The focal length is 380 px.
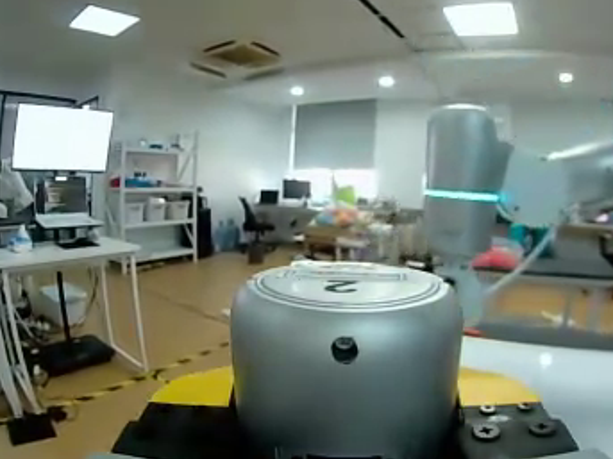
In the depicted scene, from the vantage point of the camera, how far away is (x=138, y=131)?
4582mm

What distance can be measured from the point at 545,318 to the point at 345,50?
345.5 cm

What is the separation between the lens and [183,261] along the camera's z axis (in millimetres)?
4971

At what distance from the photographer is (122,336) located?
2404 mm

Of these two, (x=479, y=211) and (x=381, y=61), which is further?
(x=381, y=61)

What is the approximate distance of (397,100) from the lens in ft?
16.995

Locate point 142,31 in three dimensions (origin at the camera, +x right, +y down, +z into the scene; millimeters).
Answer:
(-1758, -1988, 3257)

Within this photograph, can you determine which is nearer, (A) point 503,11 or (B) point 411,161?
(A) point 503,11

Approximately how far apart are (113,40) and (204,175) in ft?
8.222

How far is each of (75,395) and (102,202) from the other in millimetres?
3373

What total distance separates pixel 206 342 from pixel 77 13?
3089 millimetres

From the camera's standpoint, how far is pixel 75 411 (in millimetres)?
1451

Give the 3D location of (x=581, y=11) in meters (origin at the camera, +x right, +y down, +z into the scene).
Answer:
(2.220, -1.798, 2.112)

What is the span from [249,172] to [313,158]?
3.505ft

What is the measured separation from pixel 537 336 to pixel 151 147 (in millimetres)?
4709

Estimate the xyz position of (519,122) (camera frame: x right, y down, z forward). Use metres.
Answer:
(2.858, -1.445, 4.401)

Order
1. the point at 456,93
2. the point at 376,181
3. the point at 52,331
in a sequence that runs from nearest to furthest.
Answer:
1. the point at 52,331
2. the point at 456,93
3. the point at 376,181

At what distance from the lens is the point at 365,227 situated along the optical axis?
2.527 metres

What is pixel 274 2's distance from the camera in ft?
9.149

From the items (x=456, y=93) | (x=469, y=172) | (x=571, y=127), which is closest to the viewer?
(x=469, y=172)

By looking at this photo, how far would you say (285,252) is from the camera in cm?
574.4

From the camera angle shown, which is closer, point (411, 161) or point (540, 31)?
point (540, 31)

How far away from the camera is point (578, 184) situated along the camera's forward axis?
0.418 m
